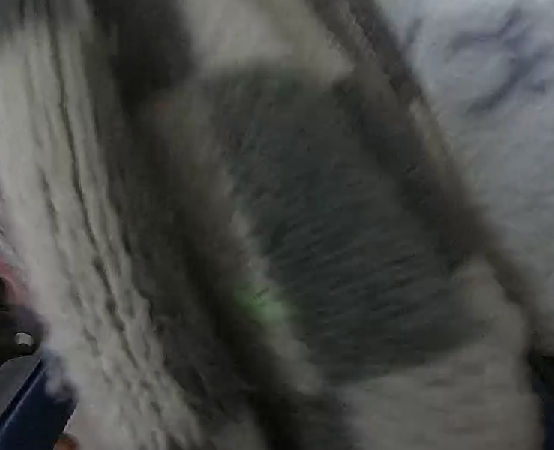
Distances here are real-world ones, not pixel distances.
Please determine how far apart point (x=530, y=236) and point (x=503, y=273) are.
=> 1.1 centimeters
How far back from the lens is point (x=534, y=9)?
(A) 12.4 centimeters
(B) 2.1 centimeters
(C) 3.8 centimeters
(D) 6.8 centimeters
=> (D)
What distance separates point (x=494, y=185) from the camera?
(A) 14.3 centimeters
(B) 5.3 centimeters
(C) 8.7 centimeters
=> (C)
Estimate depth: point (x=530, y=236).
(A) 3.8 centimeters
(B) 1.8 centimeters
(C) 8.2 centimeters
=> (C)
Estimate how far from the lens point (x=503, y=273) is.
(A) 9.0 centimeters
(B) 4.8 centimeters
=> (A)
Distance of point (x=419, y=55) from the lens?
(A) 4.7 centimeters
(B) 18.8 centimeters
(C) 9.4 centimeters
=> (C)
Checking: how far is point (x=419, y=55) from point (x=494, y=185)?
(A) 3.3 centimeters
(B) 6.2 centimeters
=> (A)
